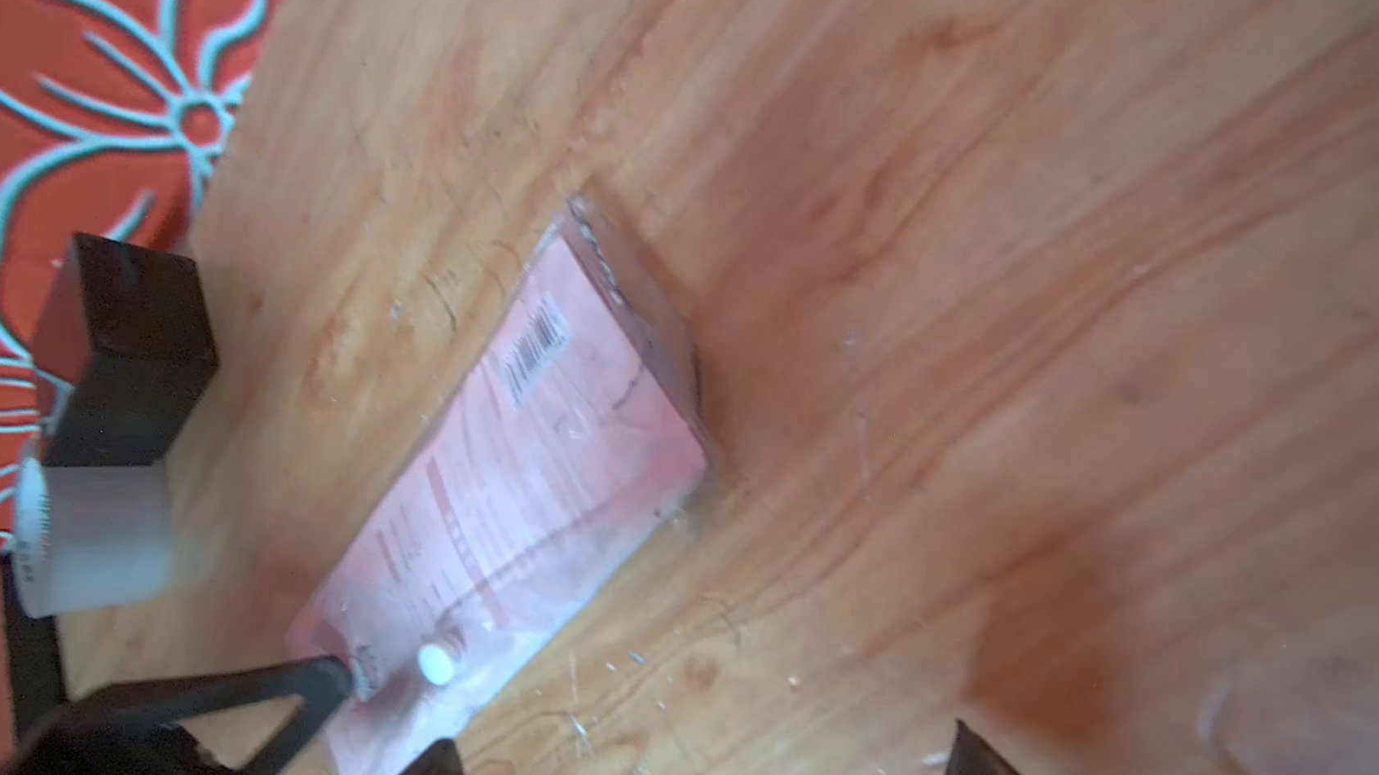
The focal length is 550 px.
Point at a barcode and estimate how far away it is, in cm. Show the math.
Position in the image: (543, 338)
Endpoints: (509, 390), (560, 313)
Size in the image = sqrt((560 - 509)^2 + (390 - 313)^2) = 92 px
Real size ≈ 2.7 cm
Depth = focal length * real size / size in the image = 550 * 2.7 / 92 = 16.1 cm
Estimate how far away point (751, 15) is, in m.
0.131
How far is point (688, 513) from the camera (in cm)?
14.0
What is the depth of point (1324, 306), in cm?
8.2
